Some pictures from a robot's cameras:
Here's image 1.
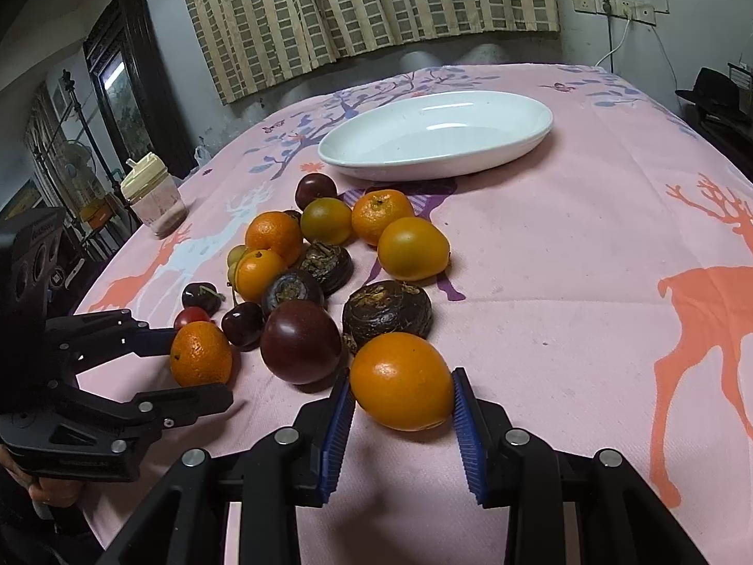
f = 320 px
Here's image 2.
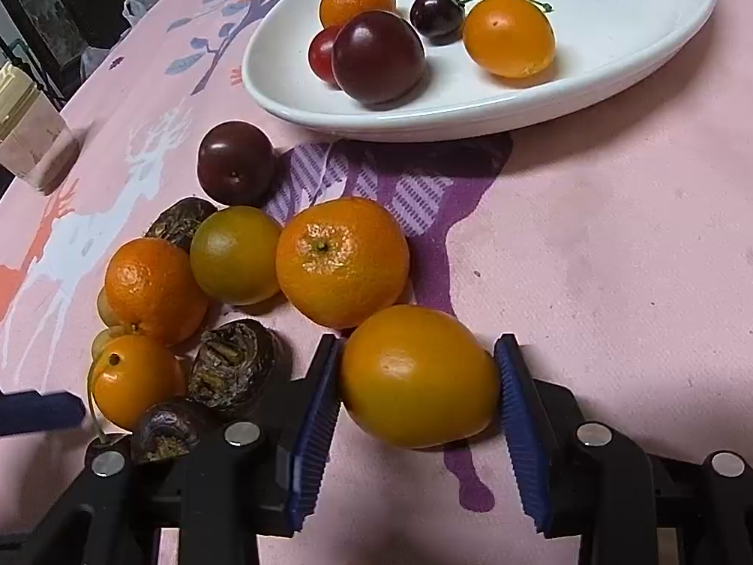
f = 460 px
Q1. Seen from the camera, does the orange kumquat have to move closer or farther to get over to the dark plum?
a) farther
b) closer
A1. a

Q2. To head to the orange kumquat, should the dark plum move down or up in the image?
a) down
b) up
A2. a

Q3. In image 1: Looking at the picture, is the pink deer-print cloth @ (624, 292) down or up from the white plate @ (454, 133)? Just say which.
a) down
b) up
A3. a

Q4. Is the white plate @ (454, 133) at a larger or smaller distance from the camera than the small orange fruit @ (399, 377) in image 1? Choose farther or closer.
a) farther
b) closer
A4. a

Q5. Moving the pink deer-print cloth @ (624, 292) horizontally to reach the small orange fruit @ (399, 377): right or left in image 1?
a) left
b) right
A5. a

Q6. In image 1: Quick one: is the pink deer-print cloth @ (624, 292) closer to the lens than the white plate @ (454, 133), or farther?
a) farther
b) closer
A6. b

